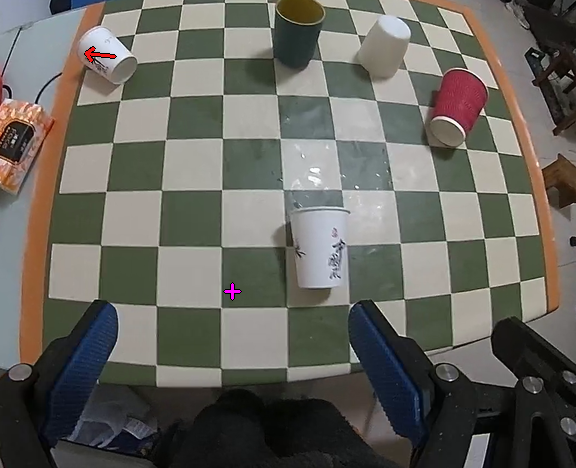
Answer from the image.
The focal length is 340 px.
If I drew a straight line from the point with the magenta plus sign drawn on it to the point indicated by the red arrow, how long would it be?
428 mm.
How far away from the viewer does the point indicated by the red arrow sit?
396 mm.
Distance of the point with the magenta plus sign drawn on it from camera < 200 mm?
No.
